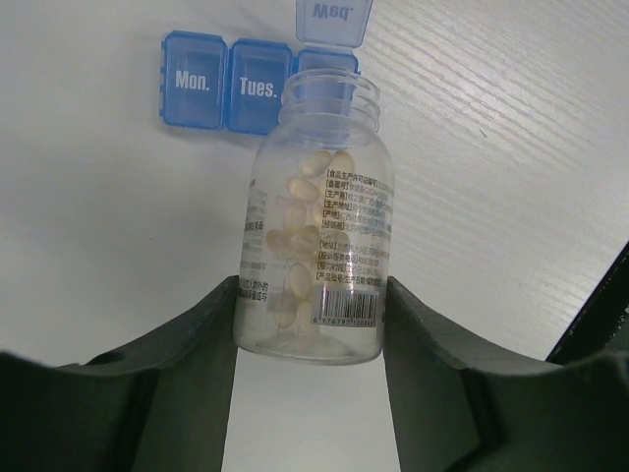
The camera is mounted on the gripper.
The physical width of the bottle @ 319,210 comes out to 46mm.
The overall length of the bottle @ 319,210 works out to 92mm.
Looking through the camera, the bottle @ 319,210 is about 114mm away.
